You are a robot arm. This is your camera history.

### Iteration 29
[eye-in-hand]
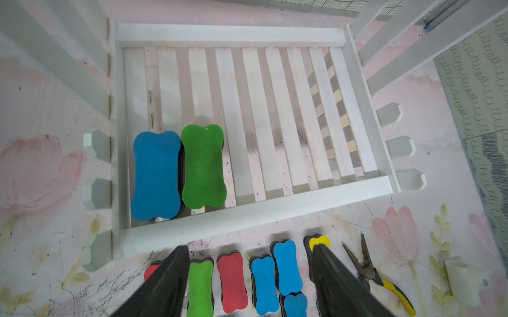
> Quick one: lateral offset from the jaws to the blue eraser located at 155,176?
80 mm left
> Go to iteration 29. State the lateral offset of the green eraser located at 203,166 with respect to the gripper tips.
42 mm left

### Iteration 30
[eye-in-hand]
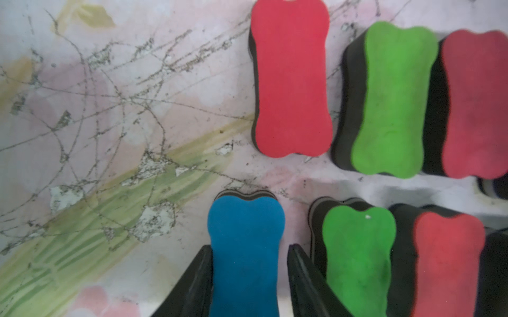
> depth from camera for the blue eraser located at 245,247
87 mm

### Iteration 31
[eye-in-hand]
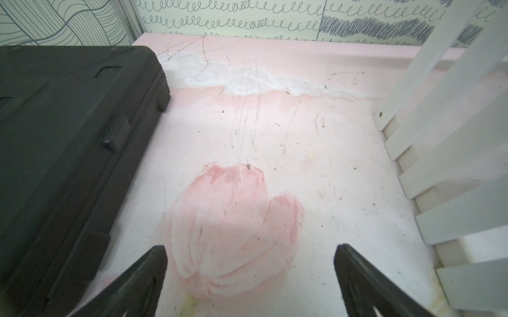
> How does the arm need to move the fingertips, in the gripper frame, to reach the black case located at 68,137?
126 mm left, 42 mm up, 52 mm forward
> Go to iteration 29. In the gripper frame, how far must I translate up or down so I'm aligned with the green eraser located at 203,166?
8 mm up
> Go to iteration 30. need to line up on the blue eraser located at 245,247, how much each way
3 mm left, 10 mm up
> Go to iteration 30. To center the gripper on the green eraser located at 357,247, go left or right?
right
